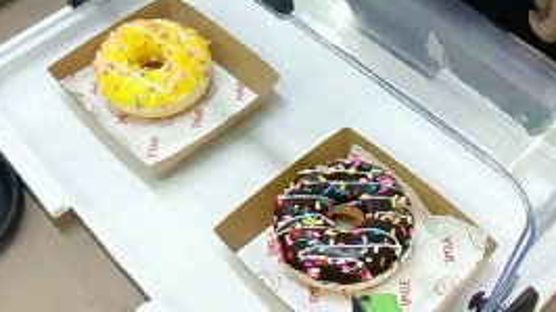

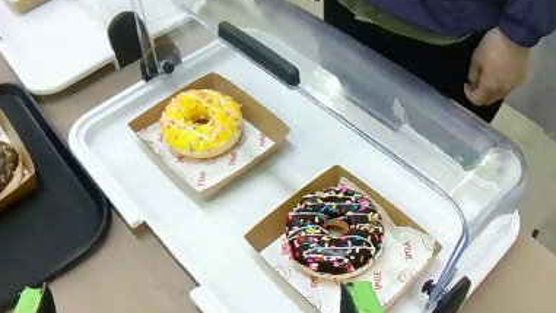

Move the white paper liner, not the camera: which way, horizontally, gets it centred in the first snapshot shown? left
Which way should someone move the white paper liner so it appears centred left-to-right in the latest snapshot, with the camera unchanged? left
